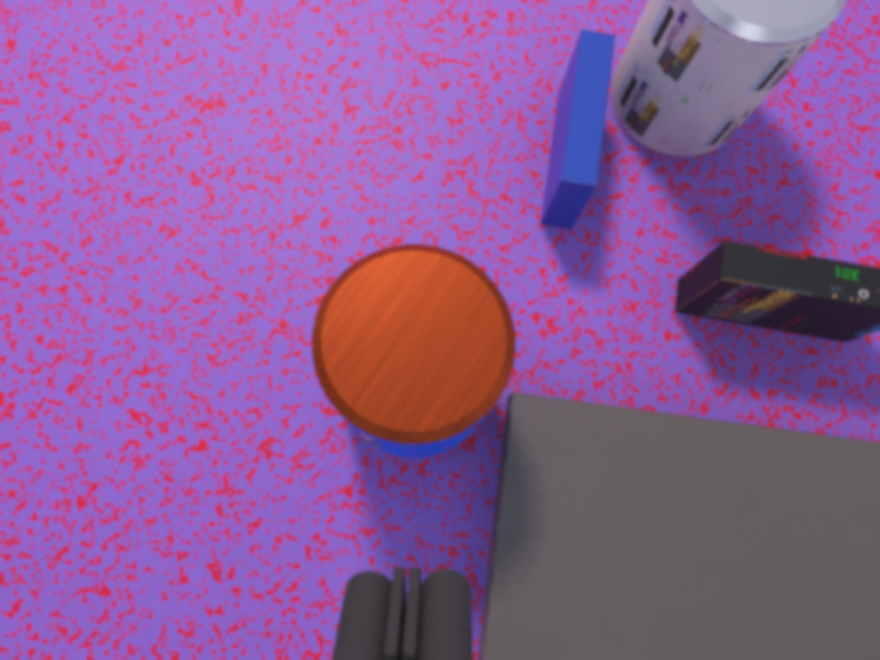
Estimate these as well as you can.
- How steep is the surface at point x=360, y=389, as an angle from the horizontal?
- 0°
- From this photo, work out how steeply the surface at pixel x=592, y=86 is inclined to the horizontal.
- 0°
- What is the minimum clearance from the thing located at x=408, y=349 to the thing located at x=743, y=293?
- 10.4 cm
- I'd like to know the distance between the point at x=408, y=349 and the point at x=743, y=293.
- 16.9 cm
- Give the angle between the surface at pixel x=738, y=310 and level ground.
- 90°
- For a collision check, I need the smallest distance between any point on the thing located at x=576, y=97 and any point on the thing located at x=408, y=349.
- 7.2 cm
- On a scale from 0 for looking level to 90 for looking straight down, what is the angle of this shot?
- 77°
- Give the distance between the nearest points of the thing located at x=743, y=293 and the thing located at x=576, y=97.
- 6.2 cm
